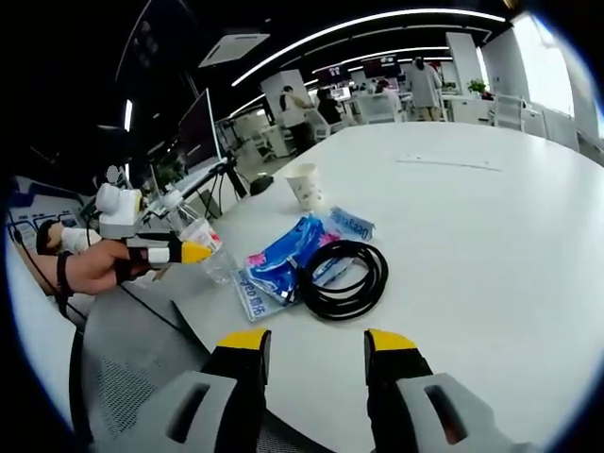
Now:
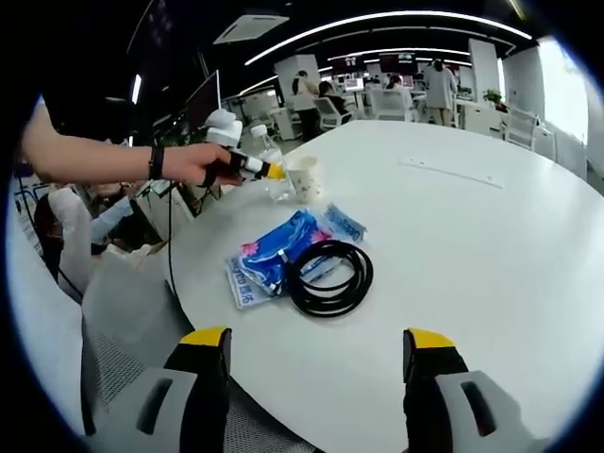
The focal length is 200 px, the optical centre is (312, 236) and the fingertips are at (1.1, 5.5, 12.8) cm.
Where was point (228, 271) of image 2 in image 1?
[236, 284]
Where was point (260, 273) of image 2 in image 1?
[270, 282]
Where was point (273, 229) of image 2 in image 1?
[279, 238]
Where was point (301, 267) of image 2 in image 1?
[312, 271]
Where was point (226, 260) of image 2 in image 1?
[232, 274]
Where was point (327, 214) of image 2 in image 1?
[333, 217]
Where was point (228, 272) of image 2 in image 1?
[236, 285]
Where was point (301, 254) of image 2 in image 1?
[310, 258]
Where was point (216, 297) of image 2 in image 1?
[227, 312]
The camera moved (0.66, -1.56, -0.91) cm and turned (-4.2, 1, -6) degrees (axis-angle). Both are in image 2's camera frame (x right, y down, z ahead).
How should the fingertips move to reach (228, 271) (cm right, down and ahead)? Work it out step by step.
In image 1: (236, 284)
Lens distortion: small
With the camera's turn undone = (236, 284) rotated by (4.2, -1, 6) degrees = (229, 261)
Disparity in y = 261 - 271 = -10 px
Pixels from centre = 261 - 236 = 25 px
Depth = (focal length * move down - pixels from centre * move ahead) / disparity = (200 * (-1.56) - 25 * (-0.91)) / (-10) = (-312 - (-22.75)) / (-10) = -289.25 / (-10) = 28.9 cm
Right of the camera ≈ -13.0 cm
Down from the camera ≈ 5.5 cm
Offset = (right, down, depth) - fingertips = (-13.0, 5.5, 28.9) - (1.1, 5.5, 12.8) = (-14.1, 0.0, 16.1) cm
Between the fingers? no
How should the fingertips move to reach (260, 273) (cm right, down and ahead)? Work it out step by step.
In image 1: (270, 282)
Lens distortion: small
With the camera's turn undone = (270, 282) rotated by (4.2, -1, 6) degrees = (263, 262)
Disparity in y = 262 - 273 = -11 px
Pixels from centre = 262 - 236 = 26 px
Depth = (focal length * move down - pixels from centre * move ahead) / disparity = (200 * (-1.56) - 26 * (-0.91)) / (-11) = (-312 - (-23.66)) / (-11) = -288.34 / (-11) = 26.2 cm
Right of the camera ≈ -7.0 cm
Down from the camera ≈ 5.0 cm
Offset = (right, down, depth) - fingertips = (-7.0, 5.0, 26.2) - (1.1, 5.5, 12.8) = (-8.1, -0.5, 13.4) cm
Between the fingers? no
